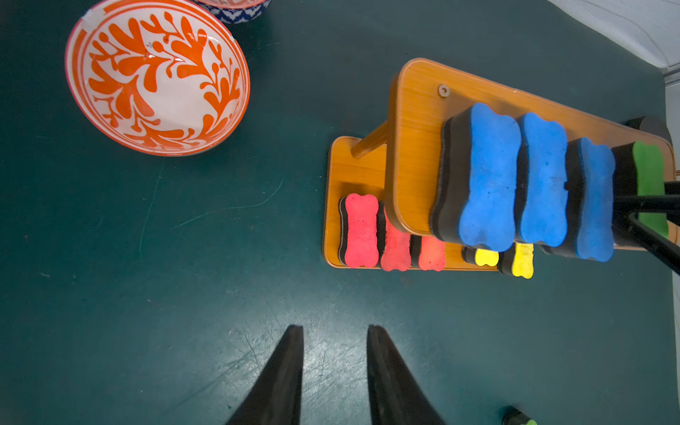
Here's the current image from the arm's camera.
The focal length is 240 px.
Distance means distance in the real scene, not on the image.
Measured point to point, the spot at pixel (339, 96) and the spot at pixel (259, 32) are 4.0 inches apart.
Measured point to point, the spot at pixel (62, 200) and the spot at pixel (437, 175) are 11.3 inches apart.
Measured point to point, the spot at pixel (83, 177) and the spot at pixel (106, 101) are 2.8 inches apart.
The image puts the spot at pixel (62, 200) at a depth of 7.6 inches.
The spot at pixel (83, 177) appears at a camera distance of 7.8 inches.
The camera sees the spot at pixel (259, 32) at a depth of 9.8 inches.
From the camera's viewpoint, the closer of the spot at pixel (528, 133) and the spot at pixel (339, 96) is the spot at pixel (528, 133).
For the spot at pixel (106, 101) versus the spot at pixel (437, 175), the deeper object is the spot at pixel (106, 101).
